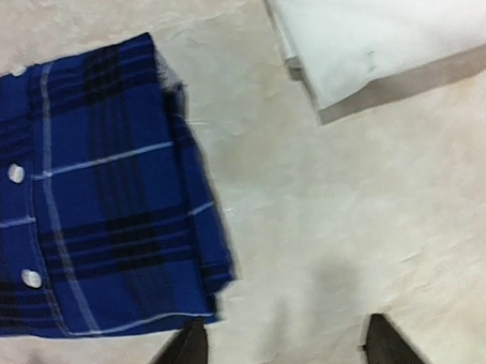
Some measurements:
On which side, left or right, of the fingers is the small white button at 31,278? Left.
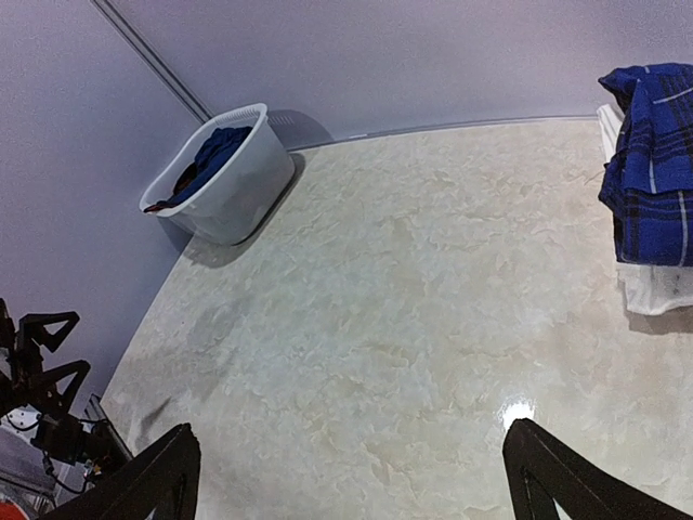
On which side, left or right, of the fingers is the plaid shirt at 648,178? Right.
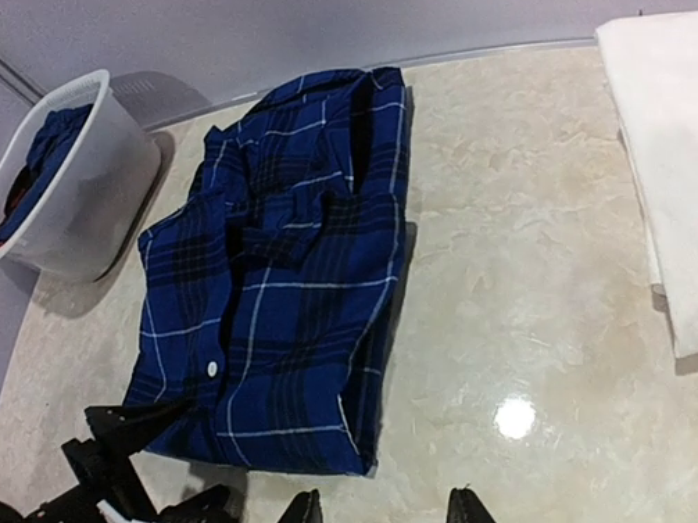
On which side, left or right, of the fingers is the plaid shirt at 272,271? Left.
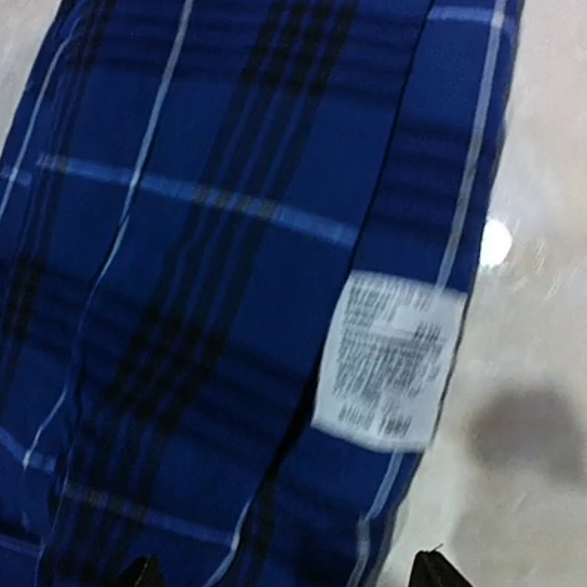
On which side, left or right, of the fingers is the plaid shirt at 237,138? Left.
